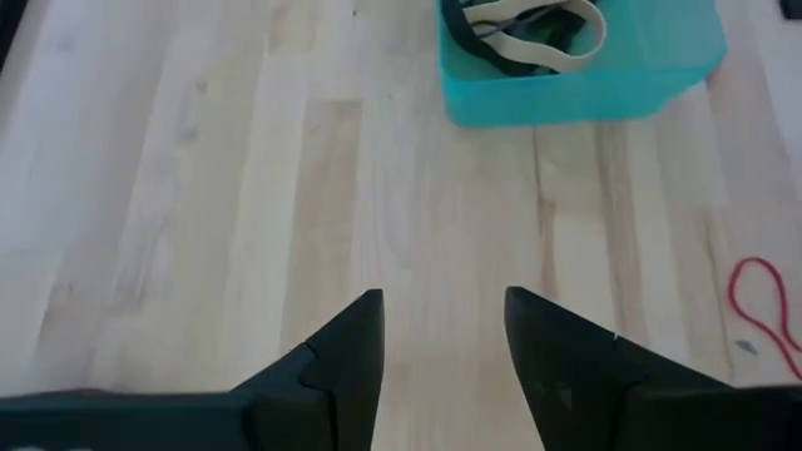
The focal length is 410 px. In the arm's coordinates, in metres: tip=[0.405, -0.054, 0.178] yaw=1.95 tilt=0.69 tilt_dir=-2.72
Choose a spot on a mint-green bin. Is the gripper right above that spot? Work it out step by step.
Mint-green bin: at (664, 49)
Spot straight below the gripper: (429, 344)
Error right in the picture ≈ 0.189 m
Error up in the picture ≈ 0.222 m
Picture right, in the arm's axes = (cos(yaw), sin(yaw)) = (cos(1.95), sin(1.95)) = (-0.370, 0.929)
Picture up, in the arm's axes = (-sin(yaw), cos(yaw)) = (-0.929, -0.370)
Move = error right × picture right + error up × picture up = 0.189 × (-0.370, 0.929) + 0.222 × (-0.929, -0.370) = (-0.276, 0.093) m
Target = tip + move = (0.405, -0.054) + (-0.276, 0.093) = (0.129, 0.039) m
Distance to move = √((-0.276)² + 0.093²) = 0.291 m
Lined up (within 0.02 m)? 0.291 ≥ 0.02, so no
